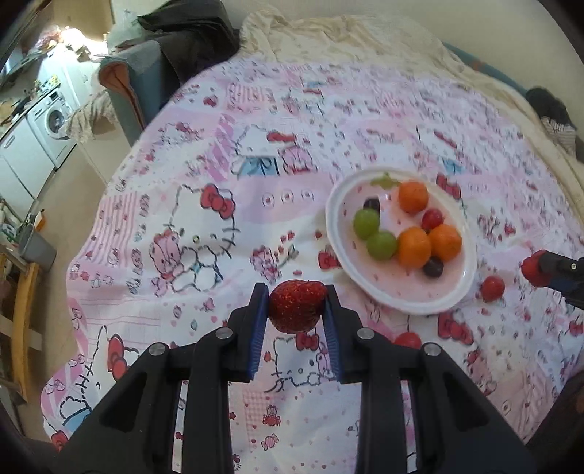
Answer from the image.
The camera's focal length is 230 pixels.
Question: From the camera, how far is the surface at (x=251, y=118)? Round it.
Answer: 0.35 m

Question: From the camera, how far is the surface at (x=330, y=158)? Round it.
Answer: 0.30 m

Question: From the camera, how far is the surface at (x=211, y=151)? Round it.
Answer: 0.27 m

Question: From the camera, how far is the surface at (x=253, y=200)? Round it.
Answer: 0.25 m

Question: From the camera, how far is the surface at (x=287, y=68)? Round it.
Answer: 0.58 m

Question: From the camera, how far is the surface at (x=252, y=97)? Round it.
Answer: 0.38 m

